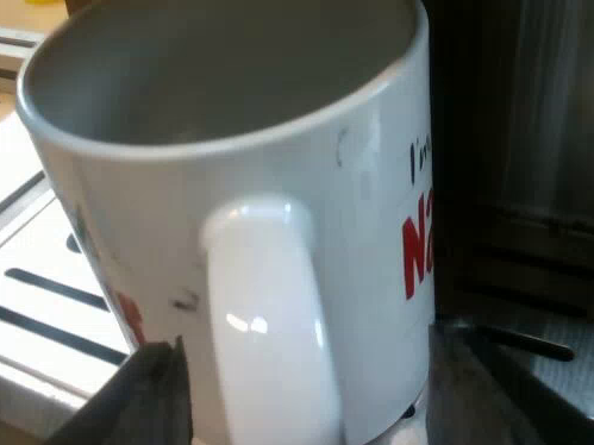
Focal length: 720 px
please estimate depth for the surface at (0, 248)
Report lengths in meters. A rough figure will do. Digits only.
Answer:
0.26
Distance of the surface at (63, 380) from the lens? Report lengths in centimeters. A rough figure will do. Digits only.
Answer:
21
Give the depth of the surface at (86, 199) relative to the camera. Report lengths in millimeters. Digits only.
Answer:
131
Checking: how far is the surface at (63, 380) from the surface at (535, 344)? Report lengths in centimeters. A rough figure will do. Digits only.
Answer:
13
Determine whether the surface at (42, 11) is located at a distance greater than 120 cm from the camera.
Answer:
Nope
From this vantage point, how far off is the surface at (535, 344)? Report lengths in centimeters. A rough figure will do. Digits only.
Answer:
20
